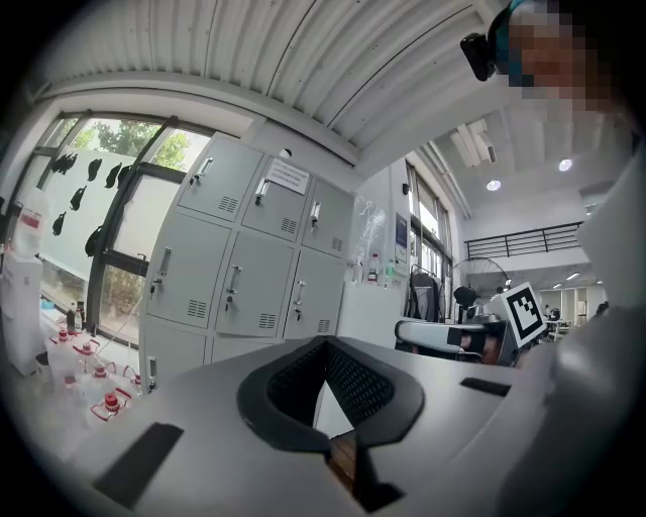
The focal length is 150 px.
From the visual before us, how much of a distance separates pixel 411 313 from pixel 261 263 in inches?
82.68

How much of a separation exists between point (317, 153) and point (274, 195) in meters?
1.110

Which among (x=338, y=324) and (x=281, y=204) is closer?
(x=281, y=204)

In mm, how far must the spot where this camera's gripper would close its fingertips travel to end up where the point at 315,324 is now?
679

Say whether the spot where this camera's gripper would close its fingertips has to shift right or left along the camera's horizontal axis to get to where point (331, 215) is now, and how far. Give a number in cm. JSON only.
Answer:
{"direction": "right", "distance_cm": 4.8}

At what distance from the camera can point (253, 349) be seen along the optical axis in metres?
0.568

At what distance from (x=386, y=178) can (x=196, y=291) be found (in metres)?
2.495

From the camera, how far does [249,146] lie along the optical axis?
64.4 cm

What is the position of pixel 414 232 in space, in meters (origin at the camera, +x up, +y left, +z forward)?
(0.549, -1.885, 2.815)

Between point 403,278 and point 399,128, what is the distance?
1744 mm

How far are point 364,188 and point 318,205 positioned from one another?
119.7 centimetres

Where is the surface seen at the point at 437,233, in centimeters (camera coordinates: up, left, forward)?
(74.2, -331.4, 373.8)

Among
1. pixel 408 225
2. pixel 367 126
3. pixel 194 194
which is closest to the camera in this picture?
pixel 194 194

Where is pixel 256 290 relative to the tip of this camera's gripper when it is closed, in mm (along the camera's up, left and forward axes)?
(-77, 284, 502)

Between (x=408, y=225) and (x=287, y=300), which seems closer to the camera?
(x=287, y=300)

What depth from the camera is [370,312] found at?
86.0 cm

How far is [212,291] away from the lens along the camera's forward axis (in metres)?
0.521

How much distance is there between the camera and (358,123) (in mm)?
1278

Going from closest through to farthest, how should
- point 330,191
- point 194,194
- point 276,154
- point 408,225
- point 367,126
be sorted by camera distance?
point 194,194 → point 276,154 → point 330,191 → point 367,126 → point 408,225

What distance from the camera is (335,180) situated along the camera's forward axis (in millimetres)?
1500

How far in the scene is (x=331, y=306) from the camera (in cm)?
79.0

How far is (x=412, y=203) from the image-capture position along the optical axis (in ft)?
9.556

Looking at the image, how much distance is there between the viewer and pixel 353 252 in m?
0.984

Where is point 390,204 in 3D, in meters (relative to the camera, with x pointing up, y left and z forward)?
(0.770, -0.950, 1.957)

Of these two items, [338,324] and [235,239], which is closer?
[235,239]

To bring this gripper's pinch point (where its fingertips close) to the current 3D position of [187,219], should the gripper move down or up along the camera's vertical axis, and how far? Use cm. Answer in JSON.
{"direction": "up", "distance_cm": 21.6}

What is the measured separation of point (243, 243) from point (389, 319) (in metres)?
0.976
